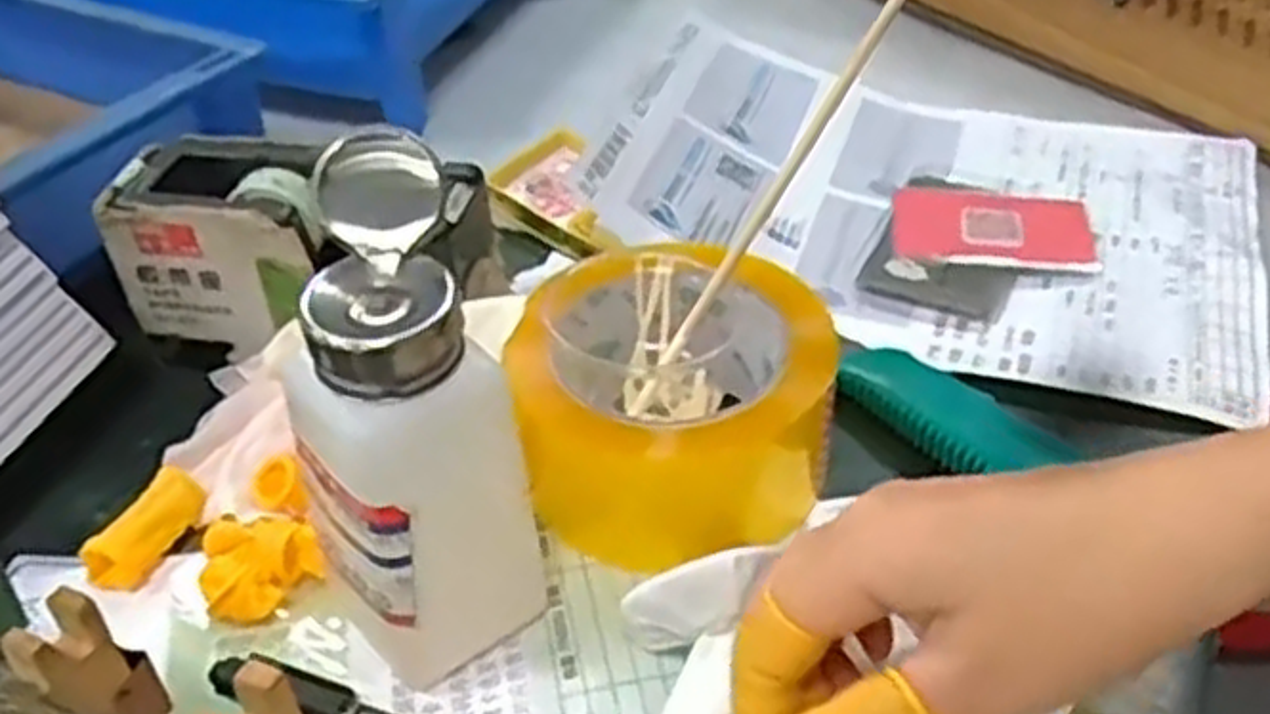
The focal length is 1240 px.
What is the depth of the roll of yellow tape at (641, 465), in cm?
42.2
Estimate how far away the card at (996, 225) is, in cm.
54.2
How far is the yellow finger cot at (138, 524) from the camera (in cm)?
40.6
